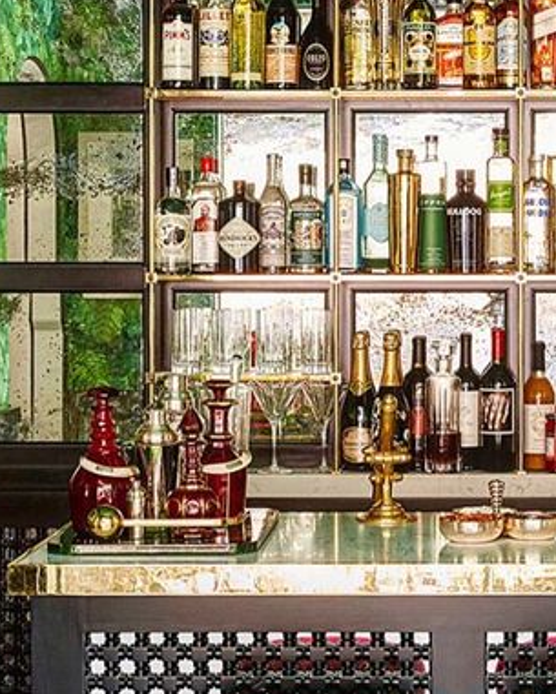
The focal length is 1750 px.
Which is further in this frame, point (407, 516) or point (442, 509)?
point (442, 509)

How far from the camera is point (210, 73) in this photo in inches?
191

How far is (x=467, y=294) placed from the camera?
5086 mm

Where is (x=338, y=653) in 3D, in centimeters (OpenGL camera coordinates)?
(11, -56, -316)

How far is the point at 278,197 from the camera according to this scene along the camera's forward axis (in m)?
4.96

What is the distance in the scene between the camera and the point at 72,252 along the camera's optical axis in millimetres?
4883

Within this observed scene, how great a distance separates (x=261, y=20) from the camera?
16.1ft

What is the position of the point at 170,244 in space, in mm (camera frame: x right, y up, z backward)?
(-291, 276, -4835)

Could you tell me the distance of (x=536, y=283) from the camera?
480 cm

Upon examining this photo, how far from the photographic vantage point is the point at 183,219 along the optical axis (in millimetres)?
4865

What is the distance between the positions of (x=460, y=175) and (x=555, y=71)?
0.40m

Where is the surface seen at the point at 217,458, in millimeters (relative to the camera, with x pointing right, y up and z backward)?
(-113, -209, -3292)

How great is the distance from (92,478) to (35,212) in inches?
70.0

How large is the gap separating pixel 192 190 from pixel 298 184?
313 mm

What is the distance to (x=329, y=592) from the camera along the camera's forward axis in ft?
10.0

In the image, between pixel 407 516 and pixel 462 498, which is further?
pixel 462 498

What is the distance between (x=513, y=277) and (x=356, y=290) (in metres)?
0.51

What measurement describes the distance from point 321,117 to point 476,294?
0.68m

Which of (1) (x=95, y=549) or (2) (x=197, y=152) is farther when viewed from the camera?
(2) (x=197, y=152)

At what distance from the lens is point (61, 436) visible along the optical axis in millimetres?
4881

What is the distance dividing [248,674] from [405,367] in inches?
78.4
